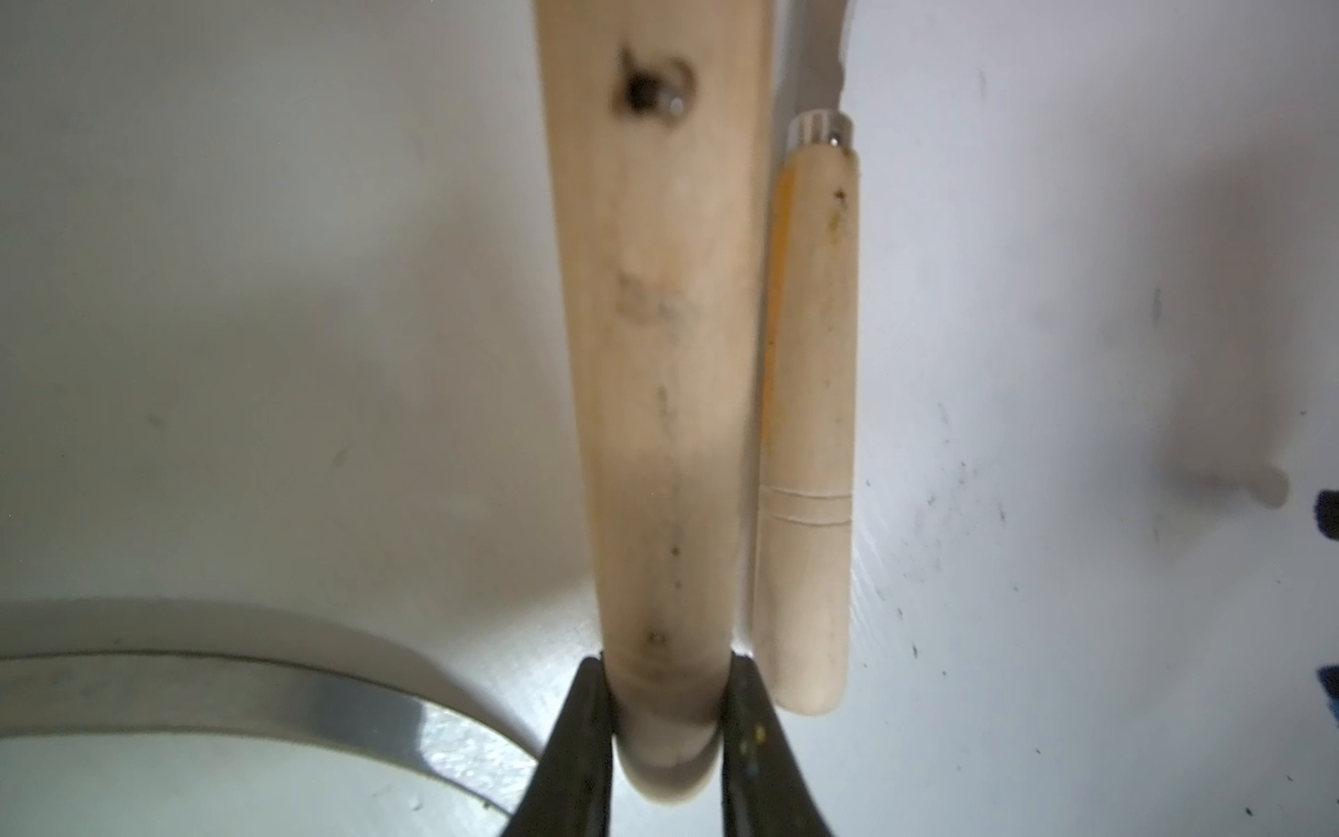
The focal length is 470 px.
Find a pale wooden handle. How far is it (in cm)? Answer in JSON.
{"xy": [802, 570], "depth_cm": 11.6}
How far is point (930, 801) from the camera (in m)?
0.157
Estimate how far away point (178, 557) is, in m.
0.096
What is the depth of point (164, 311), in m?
0.093
